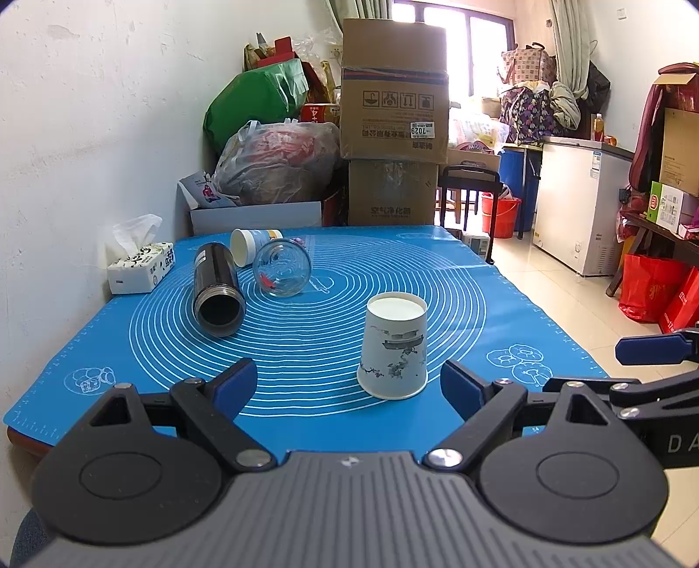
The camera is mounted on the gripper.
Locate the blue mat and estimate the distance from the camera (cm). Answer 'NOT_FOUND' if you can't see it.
393,271, 53.5 cm

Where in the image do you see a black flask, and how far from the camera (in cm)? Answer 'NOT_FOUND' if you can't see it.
216,289, 34.7 cm

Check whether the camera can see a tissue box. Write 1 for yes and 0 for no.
1

